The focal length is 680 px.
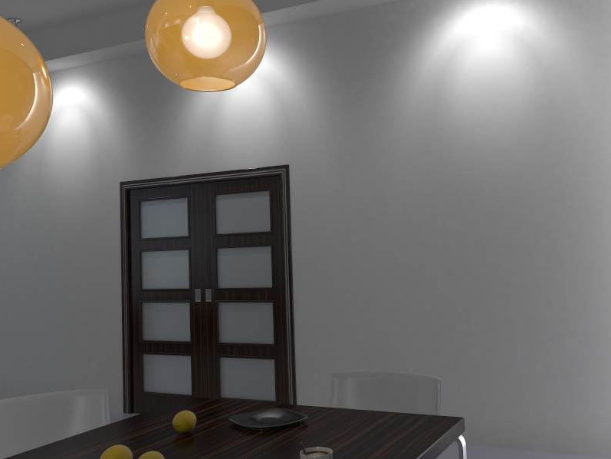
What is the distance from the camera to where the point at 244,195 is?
222 inches

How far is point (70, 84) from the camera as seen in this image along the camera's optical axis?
6.55 m

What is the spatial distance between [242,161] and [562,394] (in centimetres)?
298

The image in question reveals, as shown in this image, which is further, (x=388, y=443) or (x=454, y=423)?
(x=454, y=423)

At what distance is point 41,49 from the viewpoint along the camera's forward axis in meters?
6.31

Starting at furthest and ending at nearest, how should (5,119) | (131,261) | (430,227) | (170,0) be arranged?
(131,261) > (430,227) > (170,0) > (5,119)

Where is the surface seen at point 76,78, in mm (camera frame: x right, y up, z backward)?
(-2185, 1439, -6514)

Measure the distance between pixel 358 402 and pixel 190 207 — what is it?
3.21 m

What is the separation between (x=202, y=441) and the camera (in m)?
2.11

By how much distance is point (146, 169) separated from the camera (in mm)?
6087

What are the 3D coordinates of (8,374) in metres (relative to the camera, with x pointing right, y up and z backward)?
(-2.93, -1.43, -6.86)

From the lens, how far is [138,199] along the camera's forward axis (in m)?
6.14

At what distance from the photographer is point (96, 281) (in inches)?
249

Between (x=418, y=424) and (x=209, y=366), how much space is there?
3.77 metres

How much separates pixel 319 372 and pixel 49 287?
9.71ft

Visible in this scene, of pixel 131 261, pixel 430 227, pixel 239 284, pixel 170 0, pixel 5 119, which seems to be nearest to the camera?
pixel 5 119

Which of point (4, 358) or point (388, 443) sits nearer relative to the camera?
point (388, 443)

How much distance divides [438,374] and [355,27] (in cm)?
265

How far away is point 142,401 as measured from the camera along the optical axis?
19.9ft

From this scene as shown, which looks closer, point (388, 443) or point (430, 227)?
point (388, 443)

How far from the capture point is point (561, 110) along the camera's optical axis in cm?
442

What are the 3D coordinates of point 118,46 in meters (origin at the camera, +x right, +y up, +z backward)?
(-1.62, 1.59, -5.90)

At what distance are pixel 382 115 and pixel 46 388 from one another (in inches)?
164
